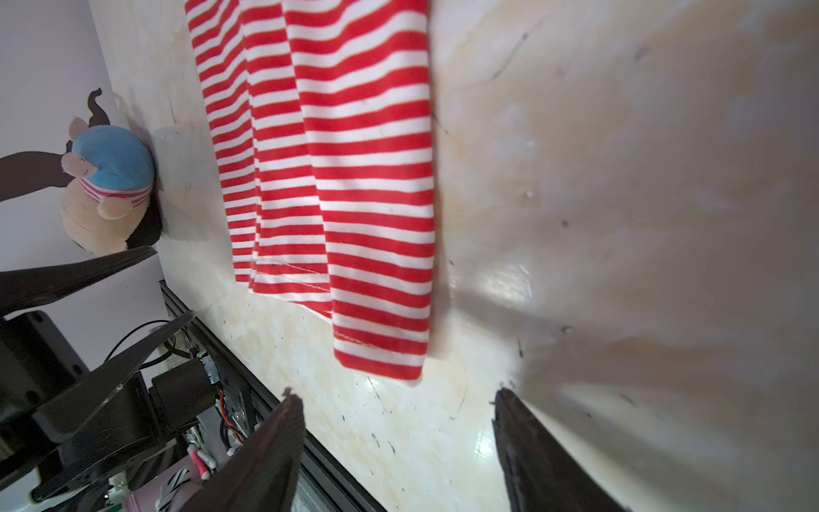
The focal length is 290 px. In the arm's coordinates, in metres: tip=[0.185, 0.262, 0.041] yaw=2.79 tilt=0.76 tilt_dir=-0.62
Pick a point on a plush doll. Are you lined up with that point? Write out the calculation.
Plush doll: pixel (106, 186)
Spot straight below the gripper: (457, 361)
Gap right in the picture ≈ -0.446 m
Gap up in the picture ≈ 0.045 m
Picture right, in the arm's axes = (cos(yaw), sin(yaw)) = (cos(2.79), sin(2.79)) = (-0.939, 0.344)
Picture up, in the arm's axes = (-sin(yaw), cos(yaw)) = (-0.344, -0.939)
Move = gap right × picture right + gap up × picture up = -0.446 × (-0.939, 0.344) + 0.045 × (-0.344, -0.939) = (0.403, -0.196) m
New position = tip + move = (0.185, 0.262) + (0.403, -0.196) = (0.588, 0.066) m
Length of the move = √(0.403² + (-0.196)²) = 0.448 m
Lined up (within 0.02 m)? 0.448 ≥ 0.02, so no
